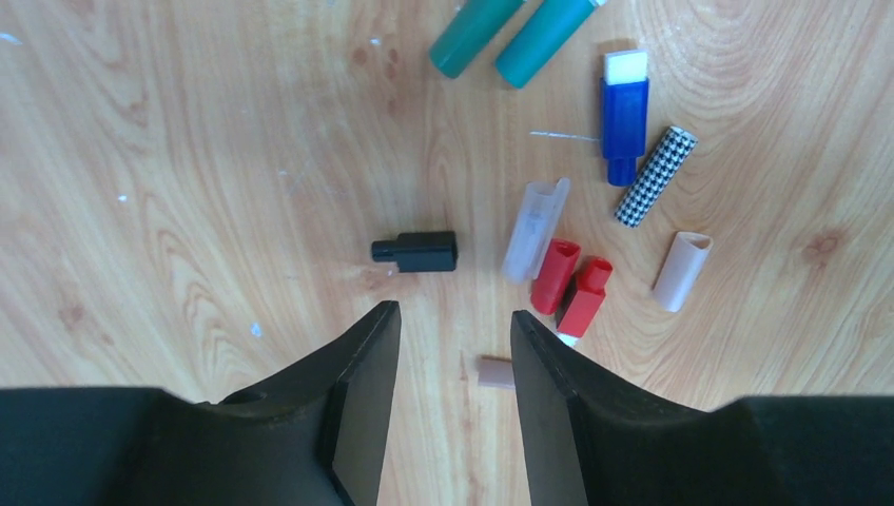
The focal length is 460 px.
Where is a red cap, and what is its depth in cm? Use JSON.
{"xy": [585, 295], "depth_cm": 17.5}
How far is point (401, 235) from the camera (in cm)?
18.3
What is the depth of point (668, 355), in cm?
20.3
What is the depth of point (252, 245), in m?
0.199
